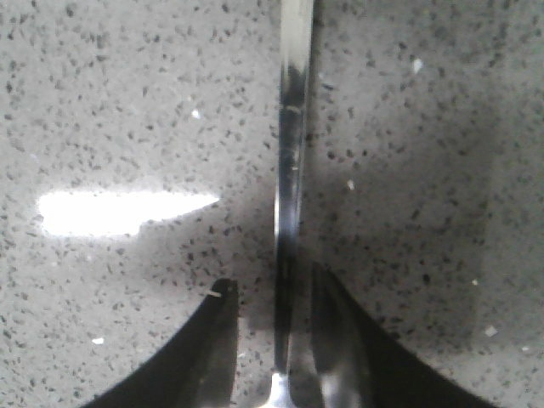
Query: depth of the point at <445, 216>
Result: 12.5 cm
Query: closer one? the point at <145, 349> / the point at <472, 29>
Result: the point at <472, 29>
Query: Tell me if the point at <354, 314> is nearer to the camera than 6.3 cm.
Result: no
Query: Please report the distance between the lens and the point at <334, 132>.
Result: 12.1 cm
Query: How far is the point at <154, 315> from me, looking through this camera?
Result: 13.5 cm
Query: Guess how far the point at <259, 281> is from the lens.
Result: 13.1 cm
